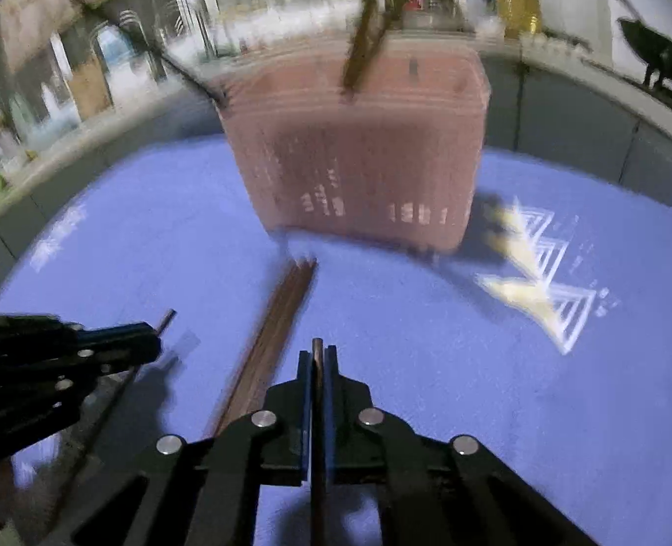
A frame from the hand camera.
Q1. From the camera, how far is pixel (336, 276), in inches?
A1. 7.6 inches.

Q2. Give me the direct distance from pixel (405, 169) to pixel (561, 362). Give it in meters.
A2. 0.141 meters.

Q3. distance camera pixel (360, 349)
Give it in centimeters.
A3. 15.7 centimeters.

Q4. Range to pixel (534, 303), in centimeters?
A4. 15.7 centimeters.

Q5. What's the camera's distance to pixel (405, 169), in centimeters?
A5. 16.3 centimeters.

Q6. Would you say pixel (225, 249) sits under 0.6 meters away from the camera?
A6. Yes.

